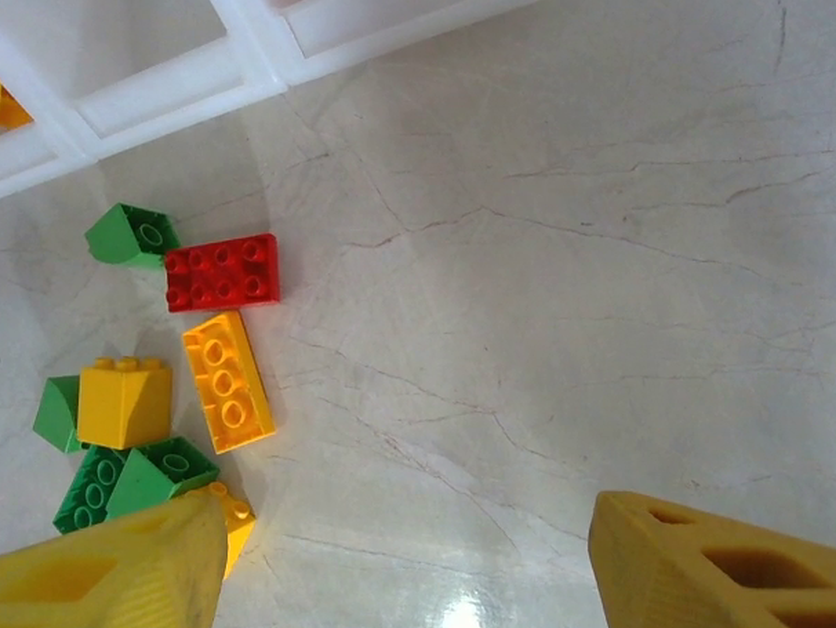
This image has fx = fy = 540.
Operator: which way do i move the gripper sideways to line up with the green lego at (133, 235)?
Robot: left
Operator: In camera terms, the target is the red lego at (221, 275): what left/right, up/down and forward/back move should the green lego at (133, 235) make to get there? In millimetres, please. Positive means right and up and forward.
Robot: (+46, -20, -8)
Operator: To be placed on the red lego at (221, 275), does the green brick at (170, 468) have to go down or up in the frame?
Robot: up
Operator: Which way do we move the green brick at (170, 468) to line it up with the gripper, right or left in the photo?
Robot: right
